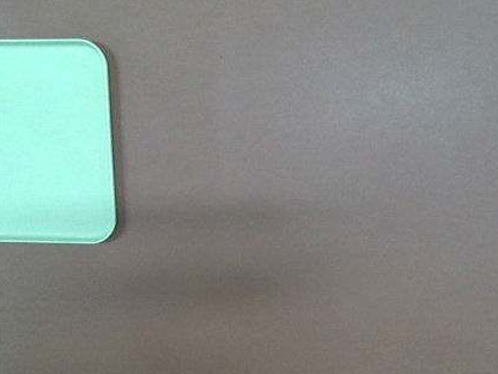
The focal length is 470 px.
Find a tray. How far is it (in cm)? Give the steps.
Pixel: (7, 133)
Endpoints: (7, 41), (7, 241)
Span in the image = 241 − 41 = 200 px
Physical span ≈ 26.6 cm
Distance from the camera = focal length × physical span / span in the image = 470 × 26.6 / 200 = 62.5 cm
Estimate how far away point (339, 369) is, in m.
0.654
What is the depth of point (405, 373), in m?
0.649
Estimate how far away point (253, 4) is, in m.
0.569
